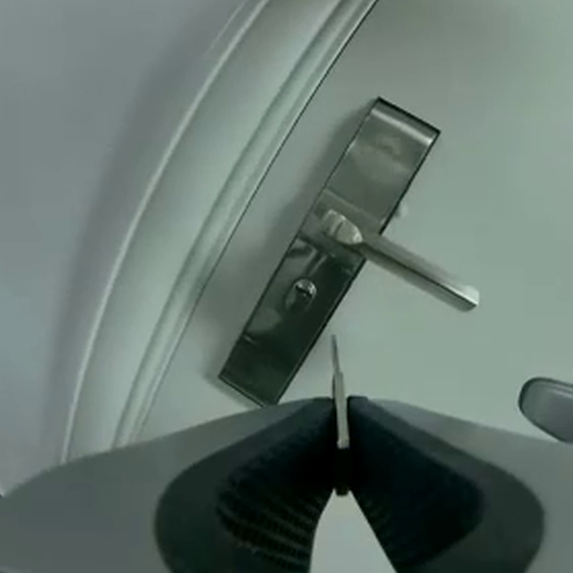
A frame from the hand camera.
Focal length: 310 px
Query: 5 inches: is the lock plate at (370, 181) wider than that? Reply YES or NO.
Result: NO
Query: Which is closer to where the photo was taken from, the lever handle at (337, 224) or the lock plate at (370, 181)?
Result: the lever handle
